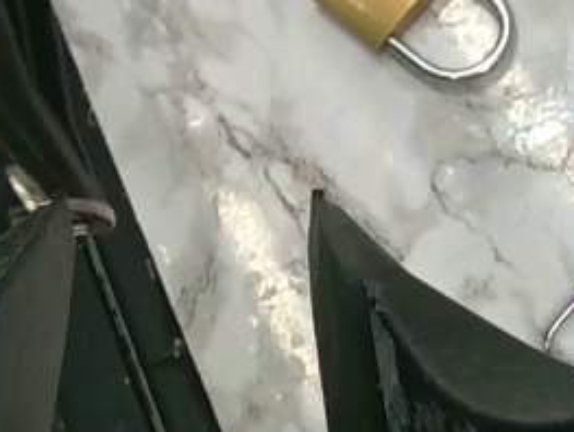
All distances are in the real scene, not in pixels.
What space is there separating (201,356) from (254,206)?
0.264 ft

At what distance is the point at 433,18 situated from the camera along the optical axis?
0.435 metres

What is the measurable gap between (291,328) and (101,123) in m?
0.163

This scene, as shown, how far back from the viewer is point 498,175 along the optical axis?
412 millimetres

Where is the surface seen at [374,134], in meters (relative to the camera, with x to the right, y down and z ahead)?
(0.043, -0.042, 0.435)

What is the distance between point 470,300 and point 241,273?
0.114 m

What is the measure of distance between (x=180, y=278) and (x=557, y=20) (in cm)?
22.9

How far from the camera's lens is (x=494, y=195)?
0.411 m

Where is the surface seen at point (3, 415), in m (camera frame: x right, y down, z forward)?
(-0.033, 0.023, 0.101)

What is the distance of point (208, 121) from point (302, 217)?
3.04 inches

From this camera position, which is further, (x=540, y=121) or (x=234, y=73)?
(x=234, y=73)

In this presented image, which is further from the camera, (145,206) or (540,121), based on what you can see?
(145,206)

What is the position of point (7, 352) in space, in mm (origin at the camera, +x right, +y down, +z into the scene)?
(-33, 16, 102)

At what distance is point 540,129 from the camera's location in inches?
16.13

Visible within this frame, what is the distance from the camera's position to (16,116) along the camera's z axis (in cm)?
18.0

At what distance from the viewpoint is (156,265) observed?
462 mm

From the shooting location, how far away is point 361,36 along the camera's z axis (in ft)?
1.430

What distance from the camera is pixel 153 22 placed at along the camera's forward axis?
0.488 metres

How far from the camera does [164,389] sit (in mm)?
448

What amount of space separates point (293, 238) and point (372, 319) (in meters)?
0.344
